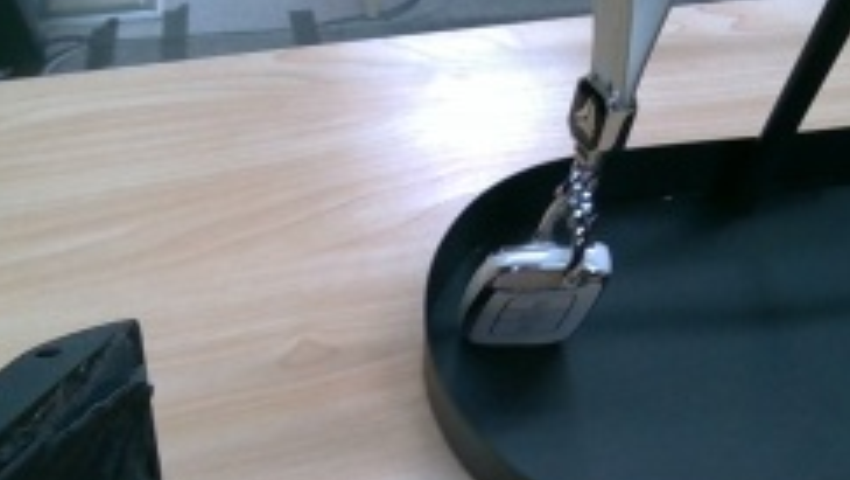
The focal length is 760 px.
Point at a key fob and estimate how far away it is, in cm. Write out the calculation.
Position in the image: (529, 296)
Endpoints: (463, 294), (596, 294)
Size in the image = 596 - 463 = 133 px
Actual size ≈ 4.2 cm
Depth = focal length × actual size / size in the image = 760 × 4.2 / 133 = 24.0 cm
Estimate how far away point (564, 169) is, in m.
0.296
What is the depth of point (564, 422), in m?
0.263
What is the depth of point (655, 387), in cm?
27.3
